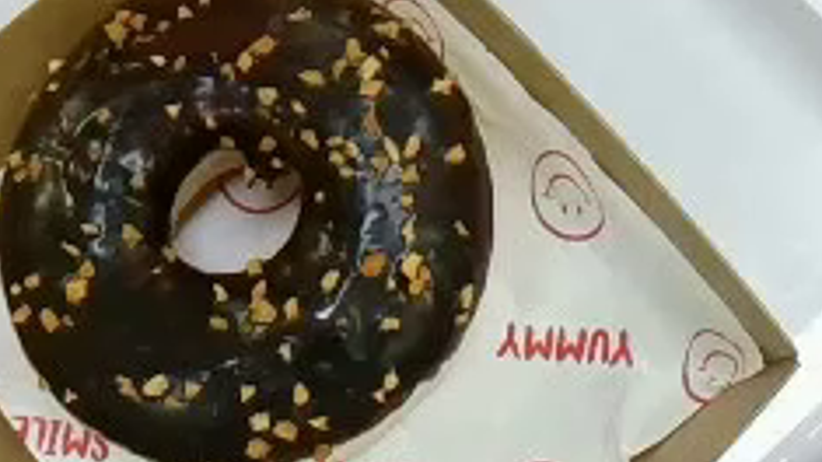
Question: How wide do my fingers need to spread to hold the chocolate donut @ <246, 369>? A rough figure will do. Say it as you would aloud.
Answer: Ninety millimetres.

